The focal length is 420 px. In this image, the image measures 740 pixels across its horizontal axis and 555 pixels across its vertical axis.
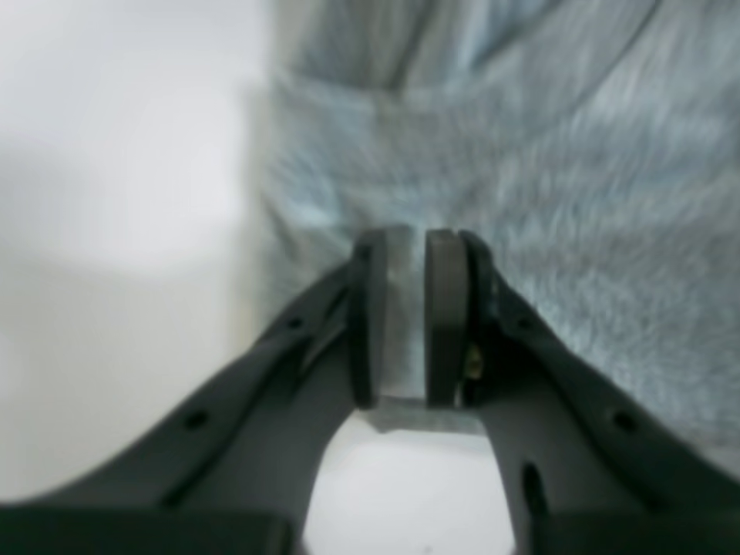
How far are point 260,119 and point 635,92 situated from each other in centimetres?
12.6

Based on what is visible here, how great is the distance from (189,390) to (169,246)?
0.164 ft

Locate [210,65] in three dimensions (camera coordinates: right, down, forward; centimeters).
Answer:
(-5.2, -7.0, 14.6)

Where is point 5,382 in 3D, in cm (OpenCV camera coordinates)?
(-12.6, 3.7, 15.8)

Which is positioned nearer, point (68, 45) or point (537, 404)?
point (537, 404)

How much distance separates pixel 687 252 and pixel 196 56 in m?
0.179

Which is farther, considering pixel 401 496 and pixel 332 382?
pixel 401 496

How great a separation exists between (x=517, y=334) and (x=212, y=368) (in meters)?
0.111

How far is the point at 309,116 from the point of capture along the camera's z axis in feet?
0.476

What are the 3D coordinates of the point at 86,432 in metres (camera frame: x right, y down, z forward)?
(-0.098, 0.054, 0.156)

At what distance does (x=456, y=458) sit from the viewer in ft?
0.478

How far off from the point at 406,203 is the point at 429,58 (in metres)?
0.051

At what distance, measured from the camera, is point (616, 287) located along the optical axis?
13.4 centimetres

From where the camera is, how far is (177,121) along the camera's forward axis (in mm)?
148

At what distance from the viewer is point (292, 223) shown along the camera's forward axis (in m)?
0.145

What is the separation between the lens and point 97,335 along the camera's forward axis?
0.506 feet

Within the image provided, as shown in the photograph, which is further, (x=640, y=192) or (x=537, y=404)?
(x=640, y=192)

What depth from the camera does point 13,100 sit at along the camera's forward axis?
15.3 cm

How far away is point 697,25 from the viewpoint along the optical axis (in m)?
0.134

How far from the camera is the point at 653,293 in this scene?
134mm
